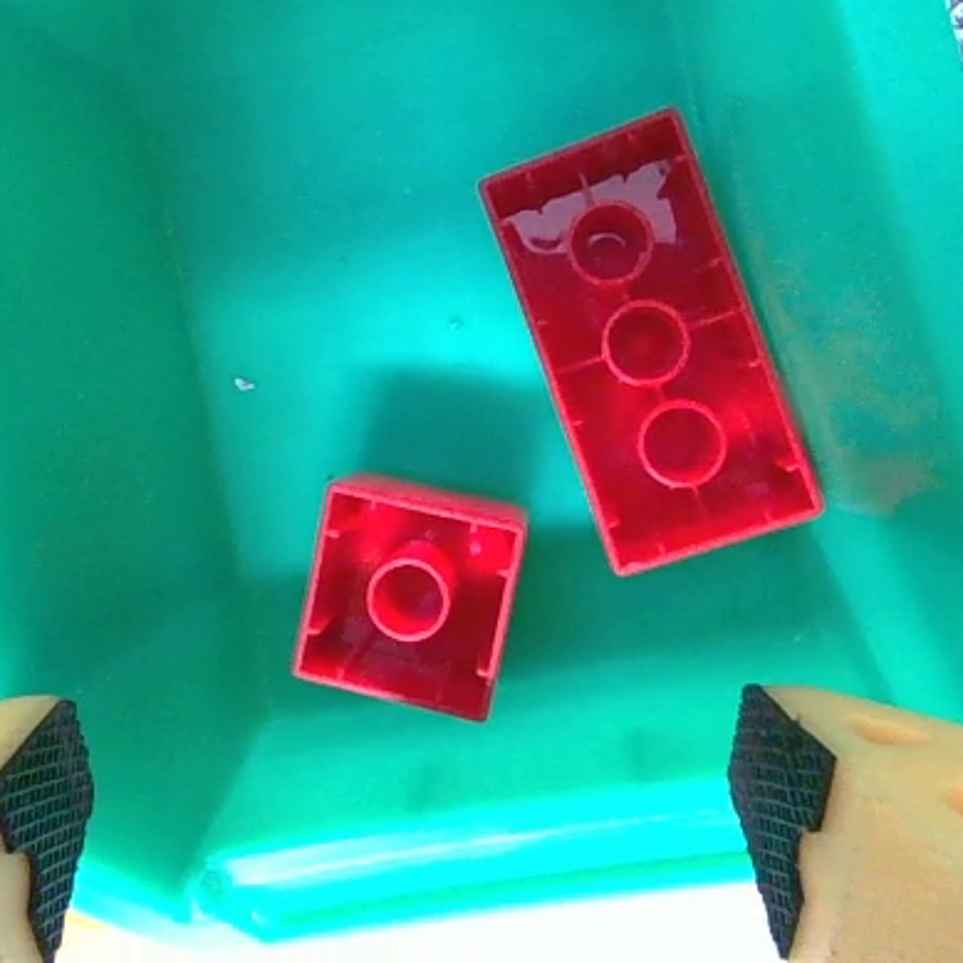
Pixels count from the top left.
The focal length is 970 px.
### If the robot shifts sideways to the camera's left, does it go toward or away from the smooth rectangular green bin near (169,58)? Answer in JSON.
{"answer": "toward"}

### A person stands in front of the camera, facing it. Which of their hands, left or right, is farther from the red lego near (684,441)? Answer in JSON.
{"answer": "right"}

### To put the red lego near (684,441) at the image centre by sliding the object itself, should it move left or right? Answer in JSON.
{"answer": "left"}

### Which way should the gripper drift, right or left, to steer clear of the smooth rectangular green bin near (169,58)? Answer in JSON.
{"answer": "right"}

